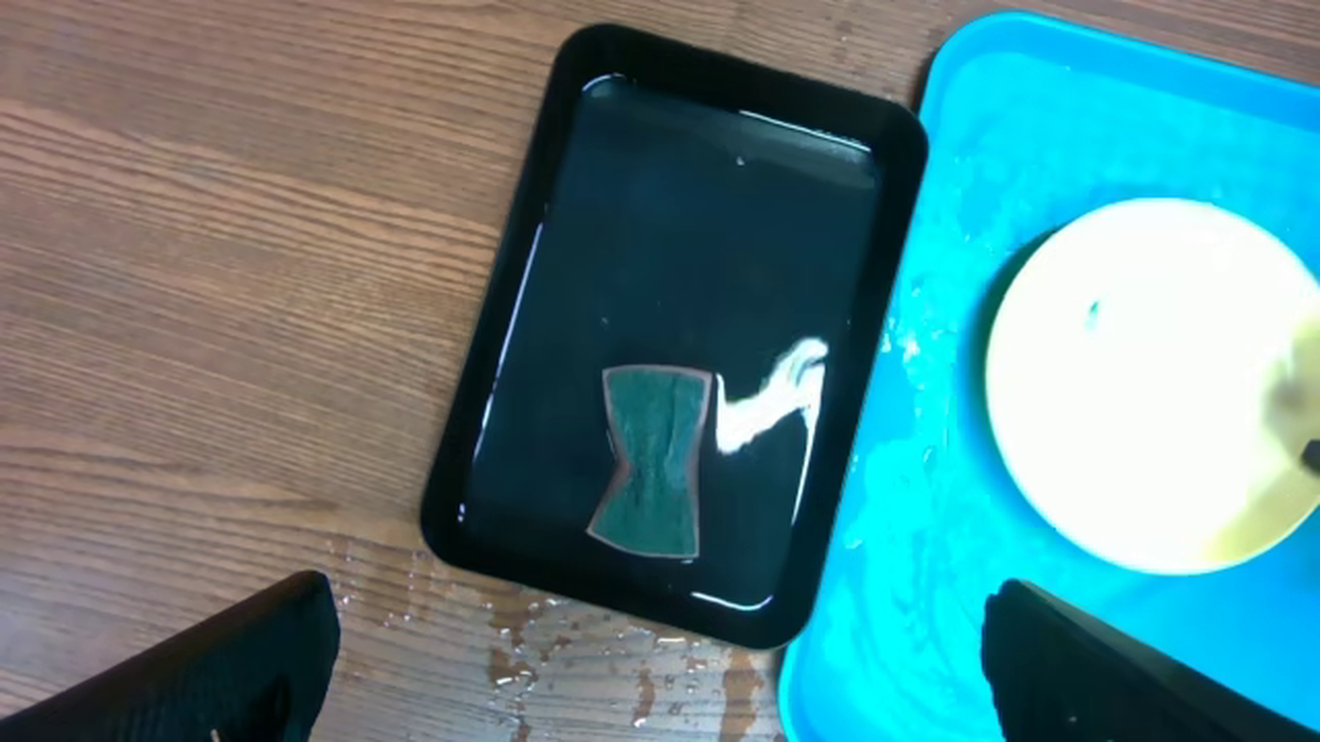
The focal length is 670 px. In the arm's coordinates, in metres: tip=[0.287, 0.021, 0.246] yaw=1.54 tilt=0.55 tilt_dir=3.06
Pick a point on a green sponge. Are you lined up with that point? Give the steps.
Green sponge: pixel (658, 462)
Where the gripper would land: (646, 488)
Error right in the image ≈ 0.007 m
Error up in the image ≈ 0.012 m
Image right, in the arm's axes = (cos(yaw), sin(yaw)) = (cos(1.54), sin(1.54)) = (0.031, 1.000)
Image up, in the arm's axes = (-sin(yaw), cos(yaw)) = (-1.000, 0.031)
Move = error right × image right + error up × image up = 0.007 × (0.031, 1.000) + 0.012 × (-1.000, 0.031) = (-0.012, 0.007) m
Target = tip + move = (0.287, 0.021) + (-0.012, 0.007) = (0.275, 0.028) m
Length of the move = √((-0.012)² + 0.007²) = 0.014 m
Lined up (within 0.02 m)? 0.014 < 0.02, so yes
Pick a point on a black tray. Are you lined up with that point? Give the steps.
Black tray: pixel (681, 246)
Where the gripper would land: (646, 488)
Error right in the image ≈ 0.018 m
Error up in the image ≈ 0.124 m
Image right, in the arm's axes = (cos(yaw), sin(yaw)) = (cos(1.54), sin(1.54)) = (0.031, 1.000)
Image up, in the arm's axes = (-sin(yaw), cos(yaw)) = (-1.000, 0.031)
Move = error right × image right + error up × image up = 0.018 × (0.031, 1.000) + 0.124 × (-1.000, 0.031) = (-0.123, 0.022) m
Target = tip + move = (0.287, 0.021) + (-0.123, 0.022) = (0.164, 0.043) m
Length of the move = √((-0.123)² + 0.022²) = 0.125 m
Lined up (within 0.02 m)? 0.125 ≥ 0.02, so no
